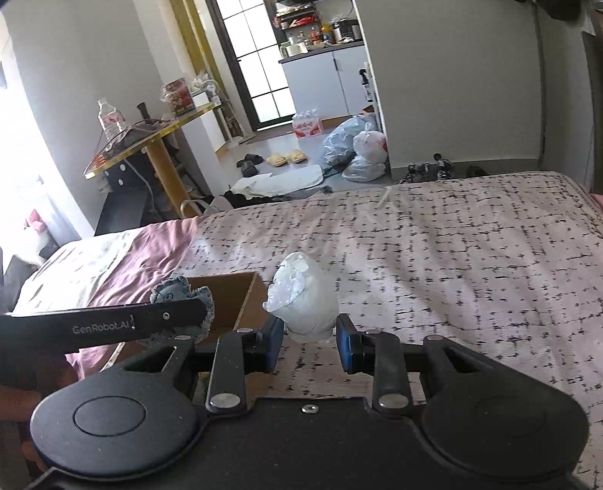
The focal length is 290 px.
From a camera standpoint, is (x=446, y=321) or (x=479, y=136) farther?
(x=479, y=136)

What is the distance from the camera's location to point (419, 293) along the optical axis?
0.346 metres

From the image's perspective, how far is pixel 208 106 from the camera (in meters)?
0.869

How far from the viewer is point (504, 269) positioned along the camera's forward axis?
0.330m

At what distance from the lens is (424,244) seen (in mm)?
417

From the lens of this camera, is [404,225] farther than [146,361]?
Yes

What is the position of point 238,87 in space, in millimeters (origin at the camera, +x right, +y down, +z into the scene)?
(-741, -1827, 2925)

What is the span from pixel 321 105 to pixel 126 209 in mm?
1988

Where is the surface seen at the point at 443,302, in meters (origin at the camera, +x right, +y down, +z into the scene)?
(0.182, 0.073, 0.331)

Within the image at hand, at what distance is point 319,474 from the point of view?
0.037 meters

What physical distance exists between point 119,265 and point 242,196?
3.124 ft

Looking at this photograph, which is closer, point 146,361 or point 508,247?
point 146,361

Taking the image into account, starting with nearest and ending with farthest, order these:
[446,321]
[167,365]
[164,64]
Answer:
[167,365] < [446,321] < [164,64]

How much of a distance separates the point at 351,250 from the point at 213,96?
3.019 metres

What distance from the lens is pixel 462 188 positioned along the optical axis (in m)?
0.491

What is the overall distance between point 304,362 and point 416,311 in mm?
150

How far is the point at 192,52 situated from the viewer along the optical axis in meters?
2.586

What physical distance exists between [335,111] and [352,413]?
2785mm

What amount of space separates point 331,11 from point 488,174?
89.55 inches

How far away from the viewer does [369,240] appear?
47.0 cm

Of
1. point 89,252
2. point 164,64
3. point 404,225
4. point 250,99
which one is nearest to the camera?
point 404,225

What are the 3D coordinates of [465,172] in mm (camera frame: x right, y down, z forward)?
(869, -387, 1311)

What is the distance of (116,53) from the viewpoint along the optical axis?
3.988 ft
